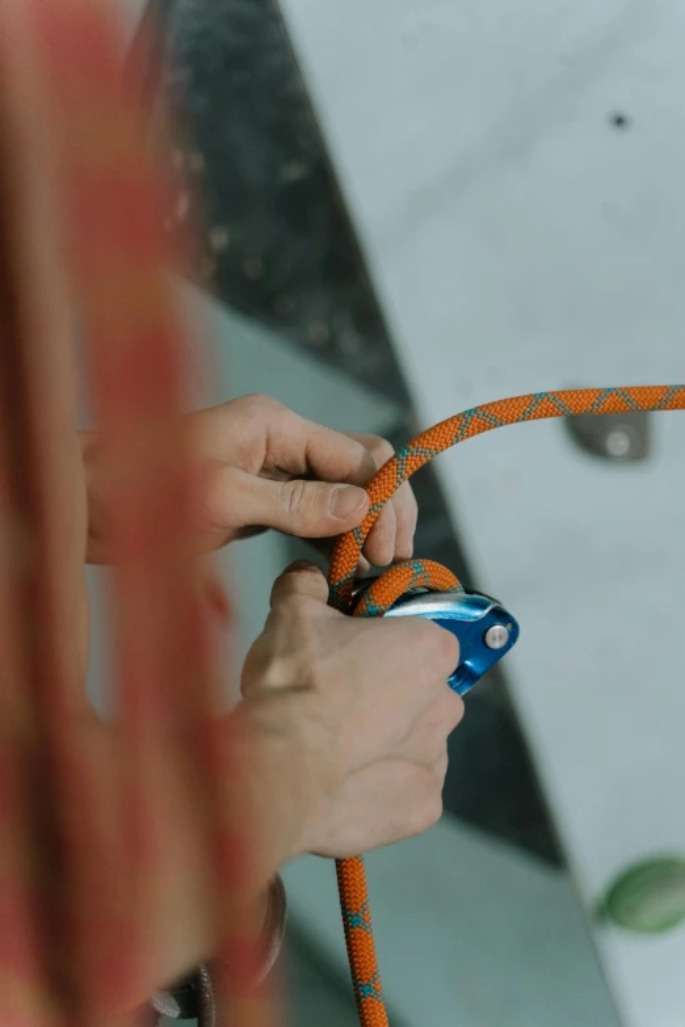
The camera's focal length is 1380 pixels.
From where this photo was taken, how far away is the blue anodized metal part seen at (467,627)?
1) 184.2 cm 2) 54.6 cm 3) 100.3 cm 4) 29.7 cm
2

